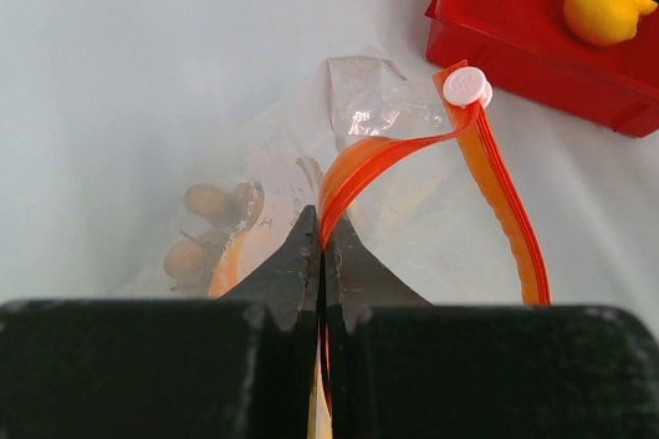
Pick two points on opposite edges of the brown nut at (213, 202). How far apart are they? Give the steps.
True size ≈ 2.3 cm
Opposite edges: (204, 218), (221, 191)
Apparent size = √((221 - 204)² + (218 - 191)²) = 32 px
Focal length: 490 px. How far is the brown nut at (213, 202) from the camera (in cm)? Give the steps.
Depth = focal length × true size / apparent size = 490 × 2.3 / 32 = 35.2 cm
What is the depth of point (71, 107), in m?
0.378
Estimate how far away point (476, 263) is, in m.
0.379
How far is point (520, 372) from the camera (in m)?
0.030
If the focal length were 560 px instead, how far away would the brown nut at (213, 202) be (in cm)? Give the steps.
Depth = focal length × true size / apparent size = 560 × 2.3 / 32 = 40.2 cm
